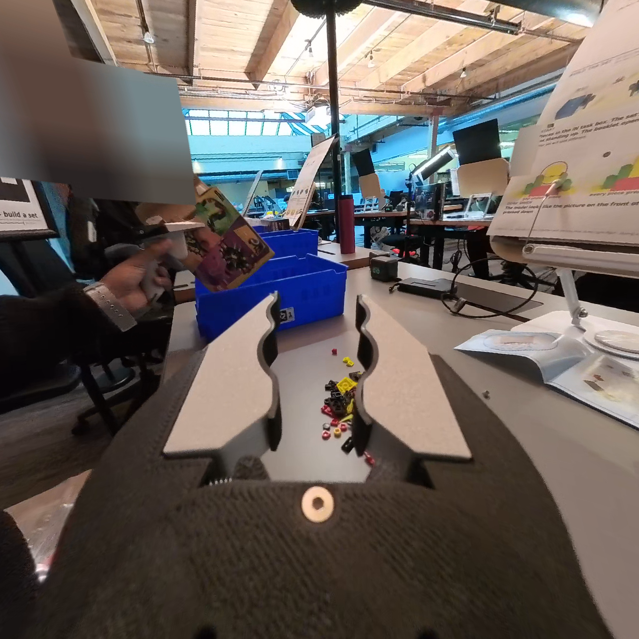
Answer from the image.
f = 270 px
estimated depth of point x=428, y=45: 4.521 m
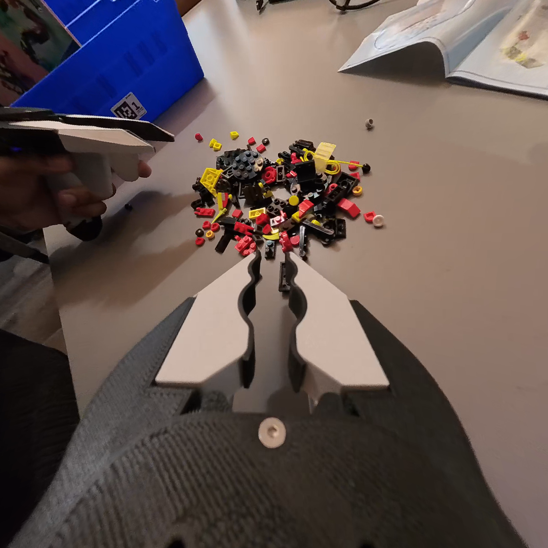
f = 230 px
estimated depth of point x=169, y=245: 0.237 m
